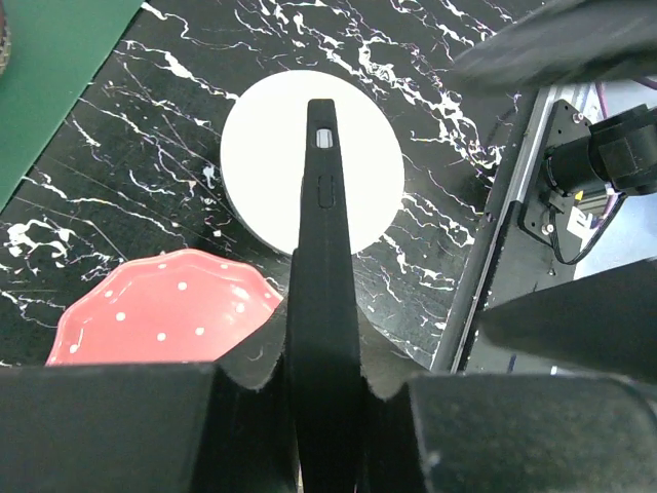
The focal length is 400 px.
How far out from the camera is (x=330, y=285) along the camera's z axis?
0.260 ft

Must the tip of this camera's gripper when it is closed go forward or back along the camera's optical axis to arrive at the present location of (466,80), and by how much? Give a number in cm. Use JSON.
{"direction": "back", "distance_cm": 6.9}

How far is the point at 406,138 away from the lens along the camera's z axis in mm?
442

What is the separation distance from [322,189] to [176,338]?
0.267 metres

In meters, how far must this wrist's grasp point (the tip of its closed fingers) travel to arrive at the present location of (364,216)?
0.197

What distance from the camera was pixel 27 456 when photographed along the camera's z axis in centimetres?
2.9

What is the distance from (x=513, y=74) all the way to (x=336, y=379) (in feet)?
0.212

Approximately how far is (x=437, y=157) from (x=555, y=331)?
35.0cm

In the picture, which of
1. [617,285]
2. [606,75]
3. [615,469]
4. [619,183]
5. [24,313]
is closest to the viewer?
[615,469]

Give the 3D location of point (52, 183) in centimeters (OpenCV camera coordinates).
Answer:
(-21.9, -5.3, 31.3)

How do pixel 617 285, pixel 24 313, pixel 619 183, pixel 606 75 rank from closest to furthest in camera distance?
pixel 606 75, pixel 617 285, pixel 24 313, pixel 619 183

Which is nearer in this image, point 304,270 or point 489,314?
point 304,270

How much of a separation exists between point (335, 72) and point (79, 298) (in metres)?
0.320

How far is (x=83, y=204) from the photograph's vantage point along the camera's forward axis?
0.319 metres

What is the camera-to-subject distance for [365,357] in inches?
3.39

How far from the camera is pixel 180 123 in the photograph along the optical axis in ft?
1.162

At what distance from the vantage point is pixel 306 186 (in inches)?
4.23

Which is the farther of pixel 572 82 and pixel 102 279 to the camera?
pixel 102 279

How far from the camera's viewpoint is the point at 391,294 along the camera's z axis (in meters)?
0.413

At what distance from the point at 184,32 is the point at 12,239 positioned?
0.229m

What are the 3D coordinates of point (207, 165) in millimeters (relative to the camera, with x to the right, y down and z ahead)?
(-110, -76, 359)

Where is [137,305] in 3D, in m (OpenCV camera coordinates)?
(-0.154, 0.044, 0.317)

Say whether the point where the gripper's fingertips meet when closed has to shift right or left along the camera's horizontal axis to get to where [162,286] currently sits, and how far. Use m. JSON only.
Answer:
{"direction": "left", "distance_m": 0.134}

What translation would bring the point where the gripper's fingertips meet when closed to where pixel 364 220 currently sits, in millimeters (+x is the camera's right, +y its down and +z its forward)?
(31, -44, 186)

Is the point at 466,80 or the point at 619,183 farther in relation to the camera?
the point at 619,183

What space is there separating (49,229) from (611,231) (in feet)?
2.164

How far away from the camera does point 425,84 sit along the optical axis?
0.460 meters
